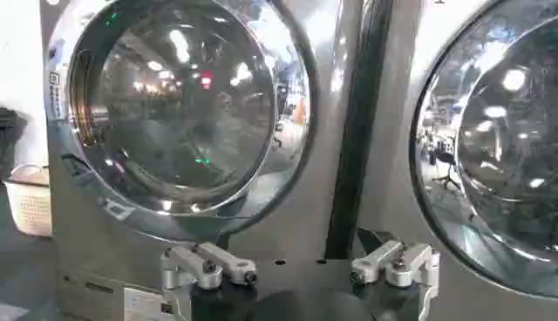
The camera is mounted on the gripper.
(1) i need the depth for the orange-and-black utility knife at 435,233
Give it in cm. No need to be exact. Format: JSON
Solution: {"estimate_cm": null}
